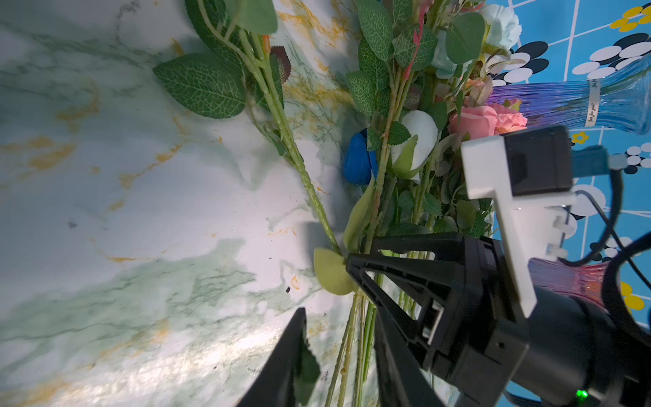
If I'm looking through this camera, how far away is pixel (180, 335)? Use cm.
13 centimetres
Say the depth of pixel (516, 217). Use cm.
12 centimetres
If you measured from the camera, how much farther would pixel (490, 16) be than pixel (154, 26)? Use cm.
11 centimetres
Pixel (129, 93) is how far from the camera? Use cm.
11 centimetres
